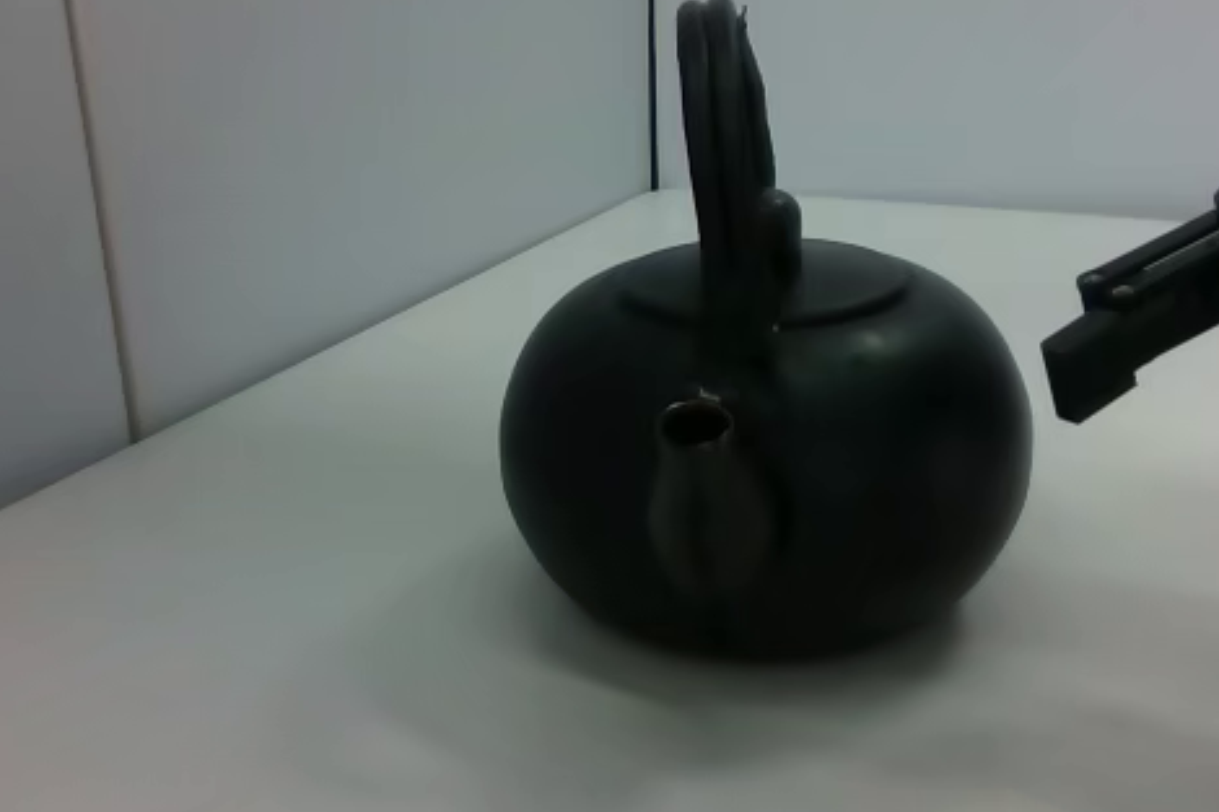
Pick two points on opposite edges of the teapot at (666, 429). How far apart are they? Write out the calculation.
Real size ≈ 11.1 cm
Edges: (526, 543), (883, 254)
Size in pixels = √((883 - 526)² + (543 - 254)²) = 459 px
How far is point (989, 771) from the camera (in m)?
0.340
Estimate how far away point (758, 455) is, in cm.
33.9
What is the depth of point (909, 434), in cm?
34.5
